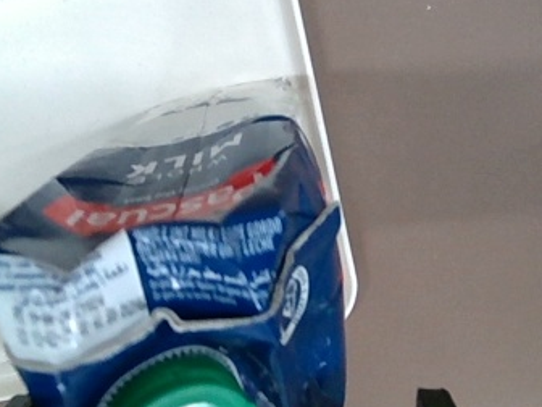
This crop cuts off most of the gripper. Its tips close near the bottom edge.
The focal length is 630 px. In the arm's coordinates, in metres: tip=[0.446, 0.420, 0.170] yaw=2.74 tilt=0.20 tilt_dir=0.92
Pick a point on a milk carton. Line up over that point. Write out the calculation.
Milk carton: at (191, 270)
Going straight down, the gripper lands at: (264, 188)
Error right in the image ≈ -0.004 m
Error up in the image ≈ 0.050 m (measured parallel to the ground, though from here the point appears below the landing spot)
Image right, in the arm's axes = (cos(yaw), sin(yaw)) = (cos(2.74), sin(2.74)) = (-0.920, 0.391)
Image up, in the arm's axes = (-sin(yaw), cos(yaw)) = (-0.391, -0.920)
Move = error right × image right + error up × image up = -0.004 × (-0.920, 0.391) + 0.050 × (-0.391, -0.920) = (-0.016, -0.048) m
New position = tip + move = (0.446, 0.420) + (-0.016, -0.048) = (0.430, 0.372) m
Distance to move = √((-0.016)² + (-0.048)²) = 0.051 m
Lined up already (within 0.02 m)? 0.051 ≥ 0.02, so no
